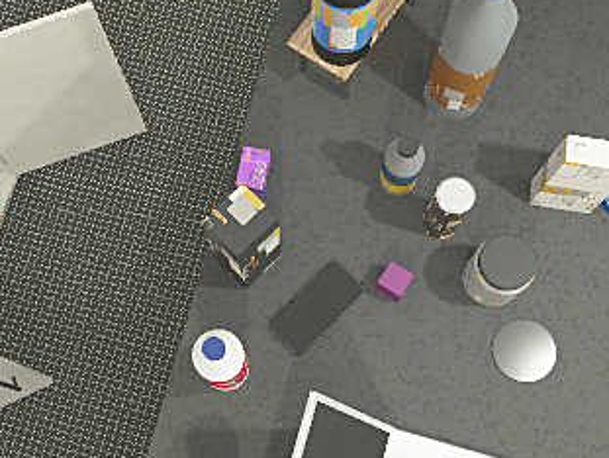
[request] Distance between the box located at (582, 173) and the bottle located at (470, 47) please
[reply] ~0.7 ft
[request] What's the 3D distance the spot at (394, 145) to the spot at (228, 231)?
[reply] ~0.9 ft
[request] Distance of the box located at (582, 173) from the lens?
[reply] ~3.8 ft
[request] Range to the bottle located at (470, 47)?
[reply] ~3.7 ft
